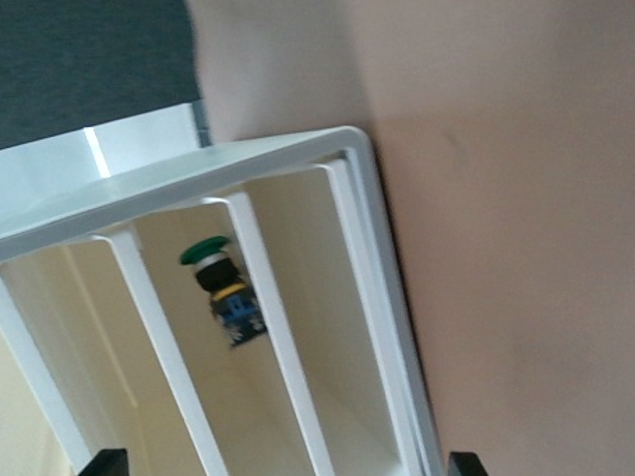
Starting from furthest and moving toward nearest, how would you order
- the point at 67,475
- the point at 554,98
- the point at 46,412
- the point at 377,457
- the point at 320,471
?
the point at 67,475
the point at 377,457
the point at 320,471
the point at 46,412
the point at 554,98

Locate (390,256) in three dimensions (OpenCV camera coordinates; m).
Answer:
(0.047, 0.012, 0.353)

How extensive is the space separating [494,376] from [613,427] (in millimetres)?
77

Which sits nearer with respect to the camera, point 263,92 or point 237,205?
point 237,205

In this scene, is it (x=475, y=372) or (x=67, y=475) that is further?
(x=67, y=475)

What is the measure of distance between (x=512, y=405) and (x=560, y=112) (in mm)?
162

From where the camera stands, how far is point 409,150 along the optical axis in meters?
0.302

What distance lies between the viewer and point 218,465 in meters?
0.329

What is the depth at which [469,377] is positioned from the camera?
31.8 cm

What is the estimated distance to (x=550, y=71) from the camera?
7.77 inches

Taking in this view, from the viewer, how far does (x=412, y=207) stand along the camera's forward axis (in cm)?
31.8

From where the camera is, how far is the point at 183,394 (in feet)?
1.029

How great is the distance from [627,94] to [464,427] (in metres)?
0.241

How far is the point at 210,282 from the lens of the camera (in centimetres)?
38.7

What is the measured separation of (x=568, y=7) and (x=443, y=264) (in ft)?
0.505

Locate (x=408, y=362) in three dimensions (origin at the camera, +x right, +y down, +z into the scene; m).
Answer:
(0.063, 0.086, 0.371)

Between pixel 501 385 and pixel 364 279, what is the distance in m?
0.109

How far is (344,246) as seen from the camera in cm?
36.5

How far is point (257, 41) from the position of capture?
0.466m

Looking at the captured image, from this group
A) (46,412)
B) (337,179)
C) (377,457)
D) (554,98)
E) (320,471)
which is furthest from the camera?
(377,457)

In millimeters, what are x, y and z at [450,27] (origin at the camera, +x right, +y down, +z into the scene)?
(58, -91, 240)

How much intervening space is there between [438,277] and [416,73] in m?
0.115

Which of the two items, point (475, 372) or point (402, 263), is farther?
point (402, 263)
